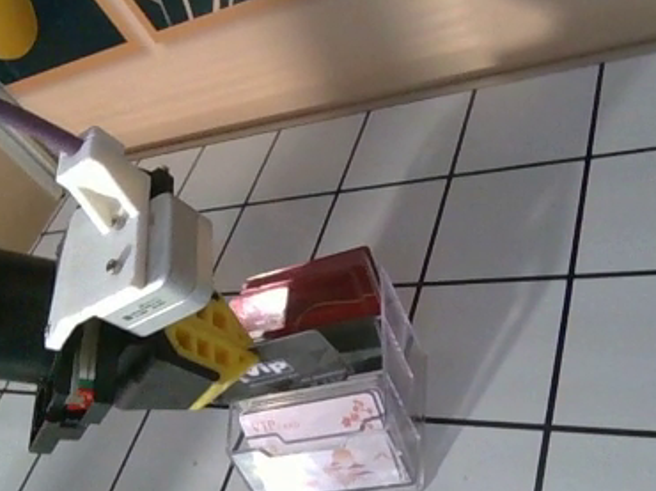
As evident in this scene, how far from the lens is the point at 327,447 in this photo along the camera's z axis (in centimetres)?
38.4

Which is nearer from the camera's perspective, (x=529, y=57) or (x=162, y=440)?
(x=162, y=440)

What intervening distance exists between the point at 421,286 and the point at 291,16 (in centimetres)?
29.8

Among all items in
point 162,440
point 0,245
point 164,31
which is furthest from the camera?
point 0,245

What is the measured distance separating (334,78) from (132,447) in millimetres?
380

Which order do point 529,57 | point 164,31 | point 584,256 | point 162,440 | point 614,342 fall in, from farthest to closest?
point 164,31, point 529,57, point 162,440, point 584,256, point 614,342

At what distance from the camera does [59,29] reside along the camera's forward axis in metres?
0.741

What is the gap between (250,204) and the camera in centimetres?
63.5

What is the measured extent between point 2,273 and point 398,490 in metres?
0.230

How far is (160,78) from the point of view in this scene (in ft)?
2.453

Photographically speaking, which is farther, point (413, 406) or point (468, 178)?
point (468, 178)

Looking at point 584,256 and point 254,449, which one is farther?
point 584,256

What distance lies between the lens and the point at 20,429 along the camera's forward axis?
1.908 feet

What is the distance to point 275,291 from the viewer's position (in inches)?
16.54

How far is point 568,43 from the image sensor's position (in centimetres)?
57.0

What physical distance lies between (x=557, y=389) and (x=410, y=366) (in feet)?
0.272

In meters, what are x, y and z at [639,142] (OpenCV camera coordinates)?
(0.203, -0.066, 0.463)

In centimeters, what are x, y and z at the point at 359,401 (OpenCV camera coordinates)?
(1.7, 8.4, 37.1)

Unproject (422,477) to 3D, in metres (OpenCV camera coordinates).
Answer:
(0.052, 0.128, 0.377)

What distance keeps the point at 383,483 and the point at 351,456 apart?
23 millimetres

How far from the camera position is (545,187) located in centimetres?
47.7

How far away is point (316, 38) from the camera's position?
2.121 ft

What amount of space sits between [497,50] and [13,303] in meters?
0.450
